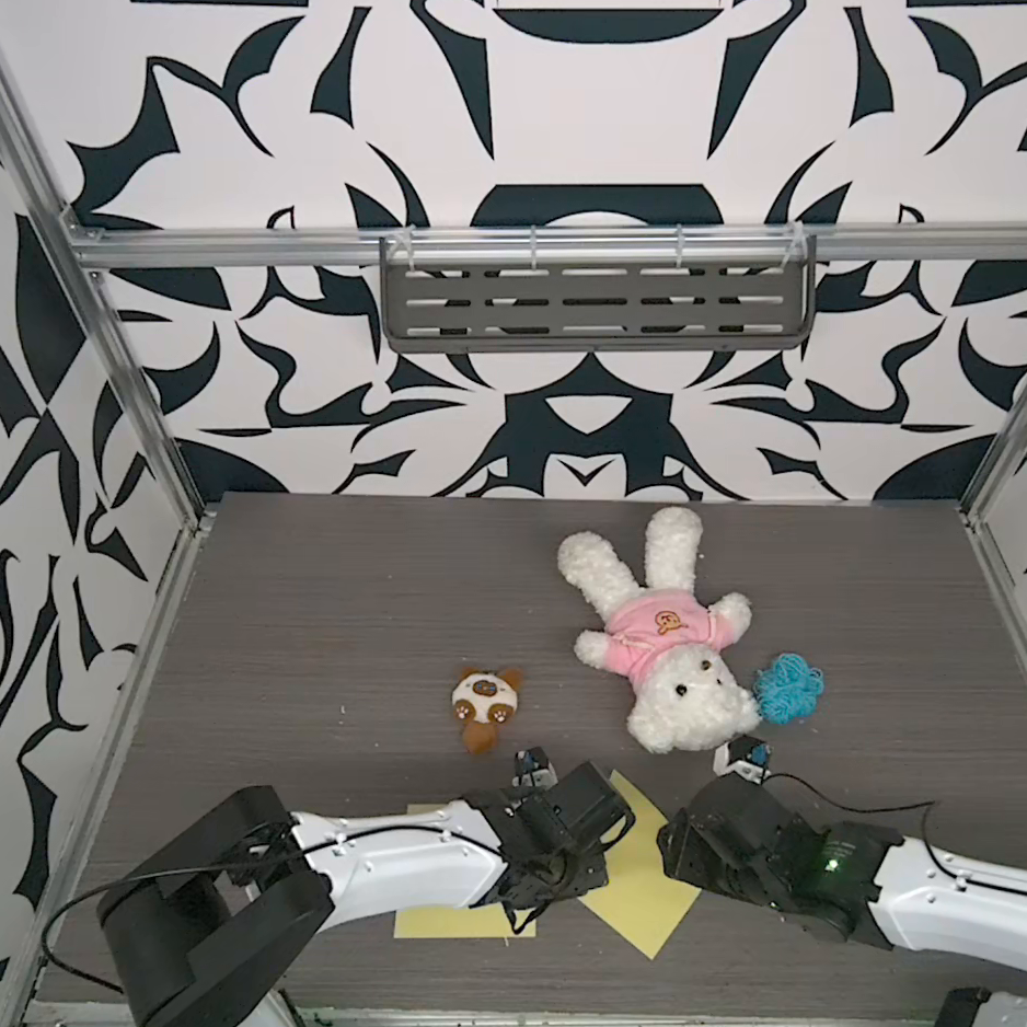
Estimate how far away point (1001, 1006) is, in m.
0.65
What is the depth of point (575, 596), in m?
1.05
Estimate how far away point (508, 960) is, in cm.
83.3
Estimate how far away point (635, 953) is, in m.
0.84
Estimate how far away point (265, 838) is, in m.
0.49
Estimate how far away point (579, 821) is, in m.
0.69
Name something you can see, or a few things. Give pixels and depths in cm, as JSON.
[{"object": "white plush bunny pink shirt", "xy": [674, 649], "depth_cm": 95.2}, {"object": "small brown white plush toy", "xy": [482, 700], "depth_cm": 98.3}, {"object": "teal yarn bundle", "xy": [787, 690], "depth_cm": 99.8}]
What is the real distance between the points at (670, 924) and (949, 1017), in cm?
26.7
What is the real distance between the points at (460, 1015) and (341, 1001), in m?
0.12
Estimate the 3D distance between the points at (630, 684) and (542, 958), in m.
0.32
